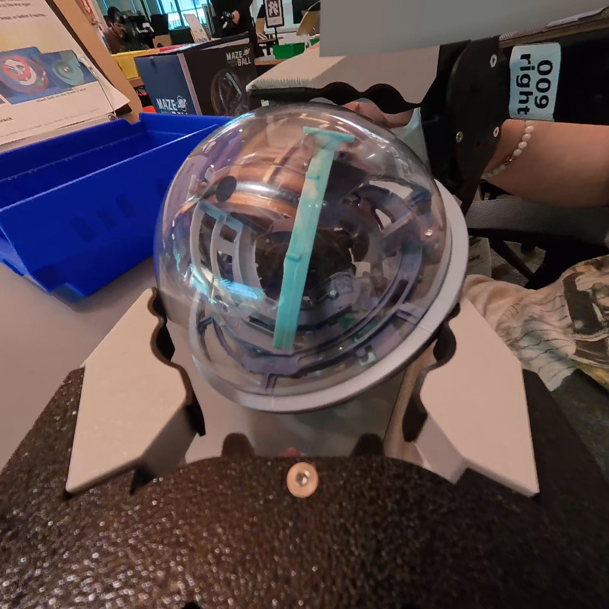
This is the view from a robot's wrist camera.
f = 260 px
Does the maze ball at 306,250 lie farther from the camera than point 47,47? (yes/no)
no
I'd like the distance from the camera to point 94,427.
6.3 cm
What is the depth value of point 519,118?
16.4 cm
